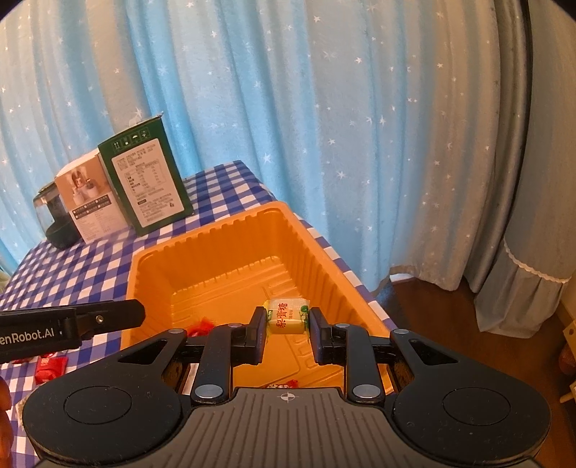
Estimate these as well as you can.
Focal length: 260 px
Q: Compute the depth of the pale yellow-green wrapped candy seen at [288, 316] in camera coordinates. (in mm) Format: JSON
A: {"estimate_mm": 133}
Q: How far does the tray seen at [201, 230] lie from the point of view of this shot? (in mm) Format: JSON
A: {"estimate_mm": 326}
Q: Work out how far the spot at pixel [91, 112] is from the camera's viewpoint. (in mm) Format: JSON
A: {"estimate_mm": 610}
